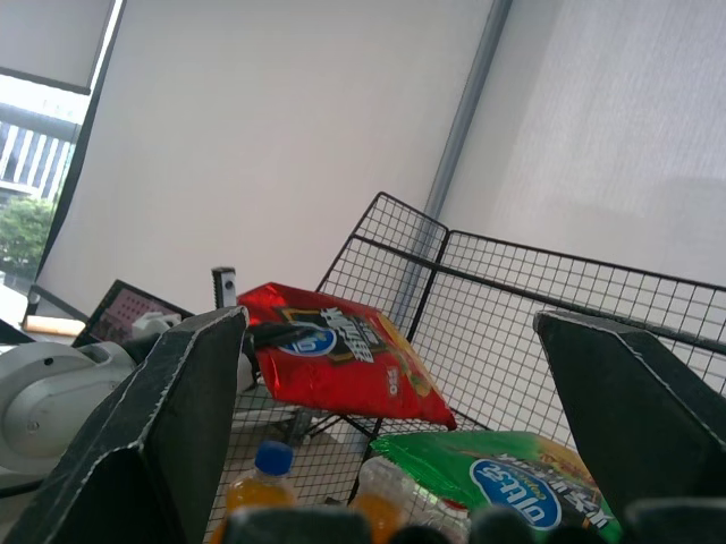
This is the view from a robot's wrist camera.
Camera distance of the point at (236, 340)? Tell me briefly.
9.6 cm.
Camera distance of the point at (107, 346)? Tell me briefly.
28.6 cm.
Camera distance of the point at (185, 410)? Tell me briefly.
6.9 cm.
Camera distance of the point at (681, 381)? Tell me briefly.
6.6 cm.
Camera distance of the point at (642, 427)? Tell me briefly.
7.0 cm.
Camera distance of the point at (428, 209)? Tell me briefly.
86.8 cm.
